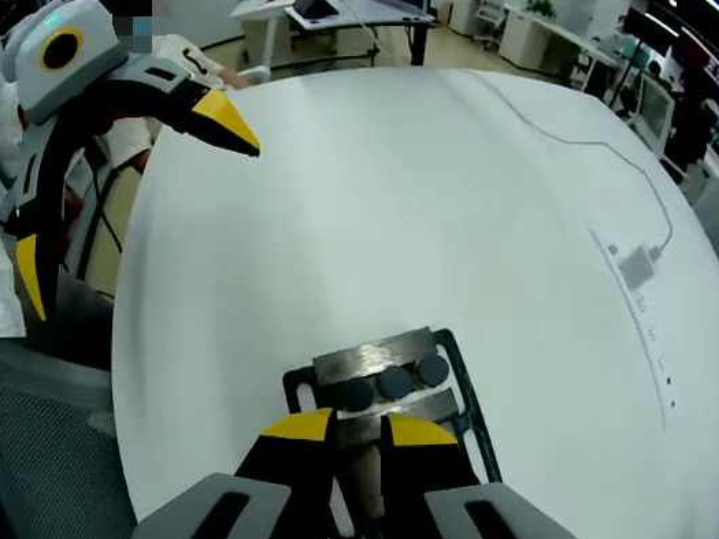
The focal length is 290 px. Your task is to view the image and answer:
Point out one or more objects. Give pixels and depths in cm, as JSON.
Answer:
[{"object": "grey rubber stopper", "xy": [393, 383], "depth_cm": 15.0}, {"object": "vise", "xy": [373, 363], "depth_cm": 17.4}]

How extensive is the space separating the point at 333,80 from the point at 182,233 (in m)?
0.375

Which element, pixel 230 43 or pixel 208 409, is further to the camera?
pixel 230 43

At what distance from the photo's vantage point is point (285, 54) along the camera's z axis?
6.797 feet

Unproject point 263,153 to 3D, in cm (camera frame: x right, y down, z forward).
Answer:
(-12.0, -14.7, 33.4)

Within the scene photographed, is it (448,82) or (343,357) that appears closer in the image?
(343,357)

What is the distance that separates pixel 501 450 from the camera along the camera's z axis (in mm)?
180

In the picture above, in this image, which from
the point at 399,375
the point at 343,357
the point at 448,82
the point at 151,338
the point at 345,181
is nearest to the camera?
the point at 399,375

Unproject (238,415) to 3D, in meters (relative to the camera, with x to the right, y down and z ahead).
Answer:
(-0.093, 0.114, 0.192)

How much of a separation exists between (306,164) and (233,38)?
4.238 m

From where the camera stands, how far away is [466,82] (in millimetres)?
462

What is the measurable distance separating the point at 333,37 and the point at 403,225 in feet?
8.688

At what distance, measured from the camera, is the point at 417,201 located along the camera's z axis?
11.69 inches

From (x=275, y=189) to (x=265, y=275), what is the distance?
10.8 centimetres

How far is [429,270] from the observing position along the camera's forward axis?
258mm

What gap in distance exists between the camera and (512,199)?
1.007 ft

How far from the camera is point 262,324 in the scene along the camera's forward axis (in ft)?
0.753

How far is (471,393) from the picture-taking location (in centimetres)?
20.0
